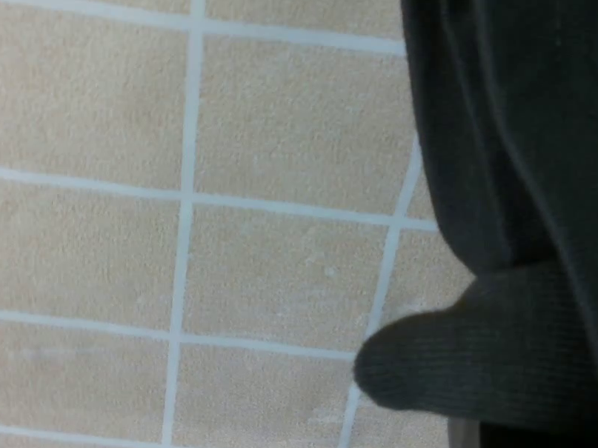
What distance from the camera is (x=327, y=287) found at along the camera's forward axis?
0.543 feet

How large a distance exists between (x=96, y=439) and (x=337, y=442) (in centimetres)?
6.8

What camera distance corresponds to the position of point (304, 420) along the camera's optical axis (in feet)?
0.612

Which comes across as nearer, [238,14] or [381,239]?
[238,14]

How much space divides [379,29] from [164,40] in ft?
0.143

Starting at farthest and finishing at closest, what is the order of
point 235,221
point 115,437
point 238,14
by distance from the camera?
1. point 115,437
2. point 235,221
3. point 238,14

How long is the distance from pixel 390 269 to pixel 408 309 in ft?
0.043

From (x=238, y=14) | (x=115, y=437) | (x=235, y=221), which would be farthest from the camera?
(x=115, y=437)

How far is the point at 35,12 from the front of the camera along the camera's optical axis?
132 mm

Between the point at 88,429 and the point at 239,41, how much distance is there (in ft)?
0.382

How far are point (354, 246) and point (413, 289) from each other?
2.0 cm

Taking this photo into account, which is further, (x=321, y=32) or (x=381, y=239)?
(x=381, y=239)

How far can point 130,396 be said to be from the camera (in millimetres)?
181

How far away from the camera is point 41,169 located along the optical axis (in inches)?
5.84

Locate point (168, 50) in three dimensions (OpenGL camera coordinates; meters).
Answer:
(-0.027, 0.035, -0.136)

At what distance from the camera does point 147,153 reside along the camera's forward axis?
147 millimetres

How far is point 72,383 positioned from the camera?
0.178m

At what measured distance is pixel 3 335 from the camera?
17.0 centimetres

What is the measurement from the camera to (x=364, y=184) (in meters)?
0.152

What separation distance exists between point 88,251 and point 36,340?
0.032 m

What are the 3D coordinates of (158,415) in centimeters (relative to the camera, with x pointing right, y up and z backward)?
(-3.9, -5.3, -18.4)

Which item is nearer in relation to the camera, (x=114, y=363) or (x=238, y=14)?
(x=238, y=14)

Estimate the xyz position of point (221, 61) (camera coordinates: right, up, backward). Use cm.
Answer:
(-1.6, 3.3, -13.8)
